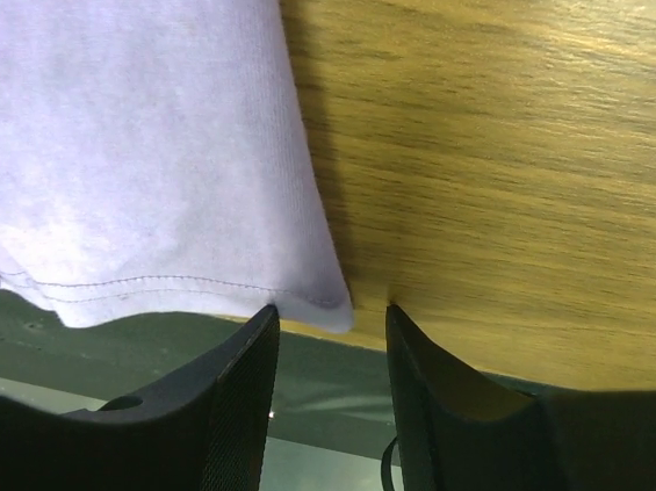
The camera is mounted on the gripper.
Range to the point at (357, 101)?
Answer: Roughly 9.4 centimeters from the viewpoint.
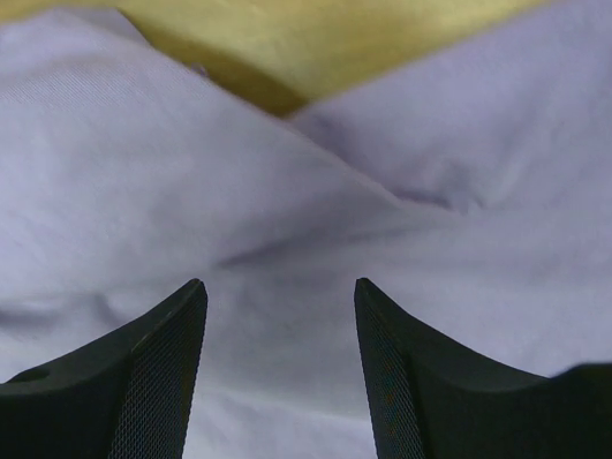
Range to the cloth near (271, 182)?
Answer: Roughly 15.0 centimeters from the viewpoint.
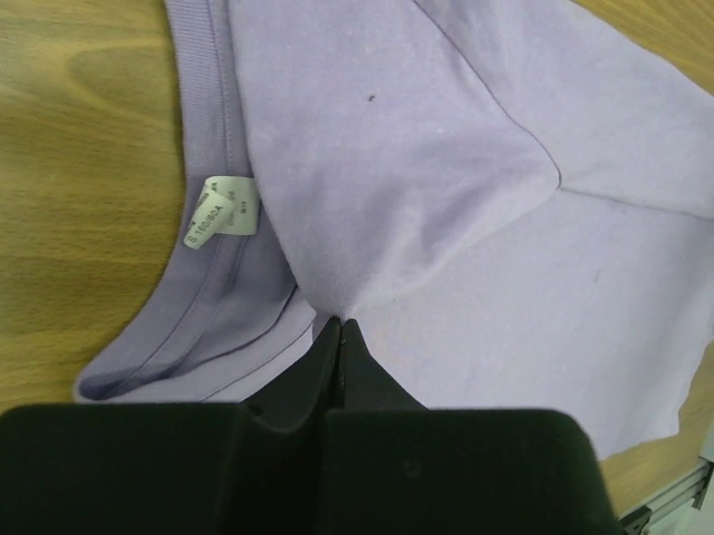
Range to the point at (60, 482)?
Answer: Roughly 3.1 centimeters from the viewpoint.
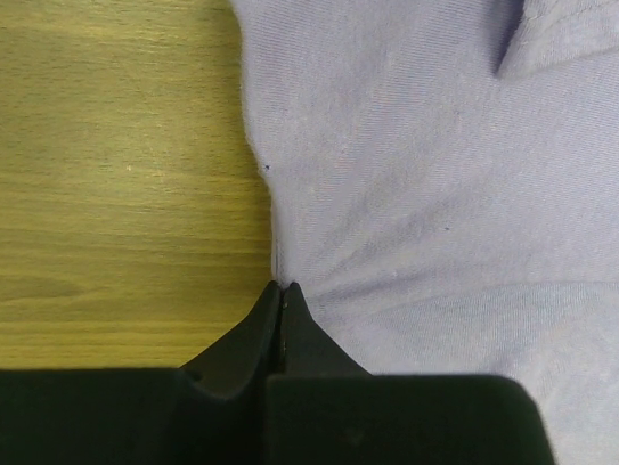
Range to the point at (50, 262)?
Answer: Roughly 14.8 centimeters from the viewpoint.
